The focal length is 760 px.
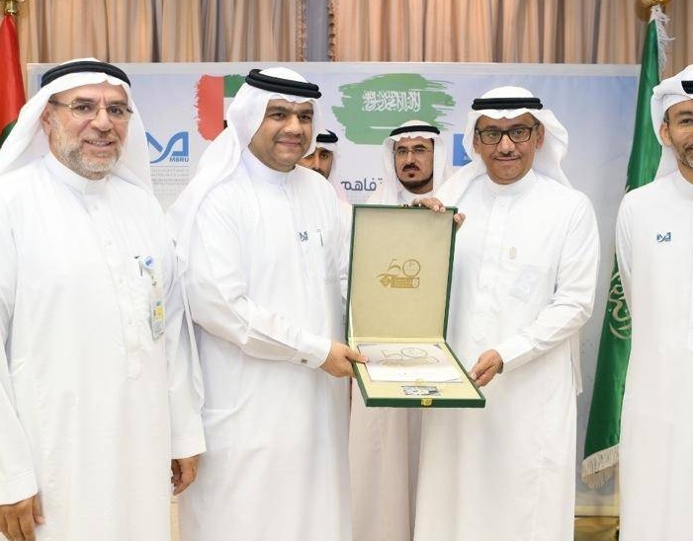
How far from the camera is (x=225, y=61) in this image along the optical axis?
4.85 metres

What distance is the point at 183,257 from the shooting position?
2394 millimetres

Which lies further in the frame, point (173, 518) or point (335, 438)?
point (173, 518)

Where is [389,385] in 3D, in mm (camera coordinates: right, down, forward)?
(126, 332, 2191)

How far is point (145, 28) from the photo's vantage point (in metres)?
4.85

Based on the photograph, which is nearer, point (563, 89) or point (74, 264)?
point (74, 264)

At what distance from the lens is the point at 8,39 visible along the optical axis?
4.48m

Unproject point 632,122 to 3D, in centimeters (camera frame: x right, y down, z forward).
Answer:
(154, -80, 406)

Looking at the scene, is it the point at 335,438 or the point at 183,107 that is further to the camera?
the point at 183,107

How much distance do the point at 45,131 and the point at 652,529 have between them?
222 cm

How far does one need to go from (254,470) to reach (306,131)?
3.60 ft

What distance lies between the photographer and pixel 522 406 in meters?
2.52

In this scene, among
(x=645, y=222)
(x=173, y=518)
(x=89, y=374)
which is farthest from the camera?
(x=173, y=518)

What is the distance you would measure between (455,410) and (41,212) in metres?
1.43

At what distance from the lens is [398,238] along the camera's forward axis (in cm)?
251

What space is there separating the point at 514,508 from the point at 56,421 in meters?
1.45

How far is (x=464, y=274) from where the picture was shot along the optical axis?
2671 mm

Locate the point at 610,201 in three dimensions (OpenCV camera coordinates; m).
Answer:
(1.44, -0.38, 4.11)

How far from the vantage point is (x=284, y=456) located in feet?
7.92

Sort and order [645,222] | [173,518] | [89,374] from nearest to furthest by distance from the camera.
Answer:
1. [89,374]
2. [645,222]
3. [173,518]

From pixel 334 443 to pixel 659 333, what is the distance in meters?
1.11

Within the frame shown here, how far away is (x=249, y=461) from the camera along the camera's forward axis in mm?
2401

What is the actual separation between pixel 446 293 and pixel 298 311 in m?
0.50
